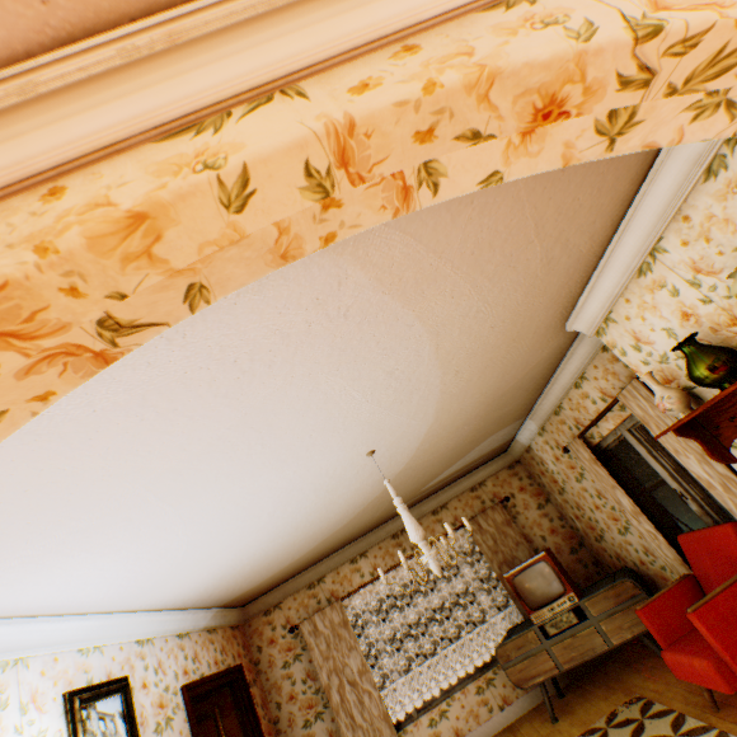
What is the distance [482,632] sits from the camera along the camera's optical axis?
4200 cm

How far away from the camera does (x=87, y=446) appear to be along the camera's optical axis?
6.13 ft

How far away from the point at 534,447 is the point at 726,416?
387 centimetres

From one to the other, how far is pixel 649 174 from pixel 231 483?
3.32 m

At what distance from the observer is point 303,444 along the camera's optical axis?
2.99 meters

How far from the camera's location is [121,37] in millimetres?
881

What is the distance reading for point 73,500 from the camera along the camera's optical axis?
2.12 meters

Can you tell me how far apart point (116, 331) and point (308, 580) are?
22.6 feet

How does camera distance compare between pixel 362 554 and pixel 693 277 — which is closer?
pixel 693 277

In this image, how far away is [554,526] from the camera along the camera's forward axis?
6.80m

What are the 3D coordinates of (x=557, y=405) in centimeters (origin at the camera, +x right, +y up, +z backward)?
(247, -50, -532)

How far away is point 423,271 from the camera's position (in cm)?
211

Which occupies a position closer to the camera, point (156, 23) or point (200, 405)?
point (156, 23)

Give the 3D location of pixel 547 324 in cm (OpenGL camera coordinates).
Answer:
(155, 38, -356)

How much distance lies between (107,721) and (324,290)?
397 cm

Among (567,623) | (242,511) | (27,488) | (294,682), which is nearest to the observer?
(27,488)

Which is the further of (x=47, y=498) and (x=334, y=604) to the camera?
(x=334, y=604)

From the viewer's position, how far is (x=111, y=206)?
80 centimetres

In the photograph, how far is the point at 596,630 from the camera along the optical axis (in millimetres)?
4875

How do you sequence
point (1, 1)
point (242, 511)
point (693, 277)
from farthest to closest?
point (242, 511) > point (693, 277) > point (1, 1)

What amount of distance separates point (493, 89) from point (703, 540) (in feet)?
15.1

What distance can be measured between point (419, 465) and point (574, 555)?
3528 mm

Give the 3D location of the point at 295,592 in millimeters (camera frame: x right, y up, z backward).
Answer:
(-1224, -3761, -6689)
